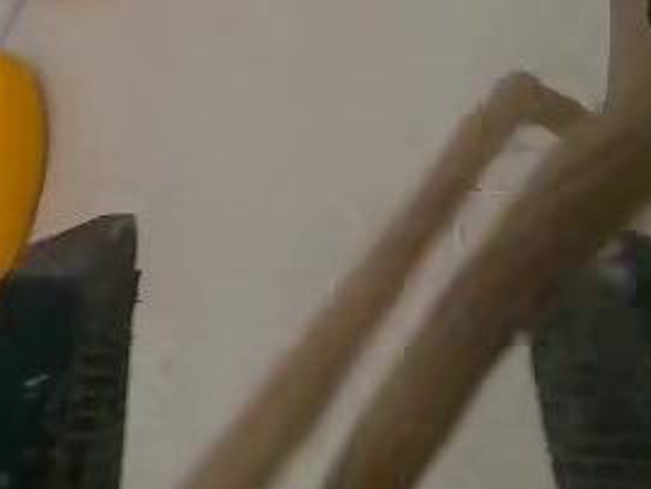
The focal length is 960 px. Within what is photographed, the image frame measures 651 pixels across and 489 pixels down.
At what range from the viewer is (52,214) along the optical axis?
1.533ft

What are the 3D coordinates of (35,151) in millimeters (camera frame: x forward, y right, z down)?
(480, -146, -47)

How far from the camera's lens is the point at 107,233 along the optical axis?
0.093 meters

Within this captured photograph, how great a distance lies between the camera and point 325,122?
0.368 m

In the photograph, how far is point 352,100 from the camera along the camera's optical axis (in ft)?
1.190

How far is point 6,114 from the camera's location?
0.481 meters

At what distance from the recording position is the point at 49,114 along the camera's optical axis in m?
0.507

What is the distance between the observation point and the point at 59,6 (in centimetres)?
55.1

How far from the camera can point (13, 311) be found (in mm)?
79

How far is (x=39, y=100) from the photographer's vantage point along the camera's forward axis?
0.503 metres
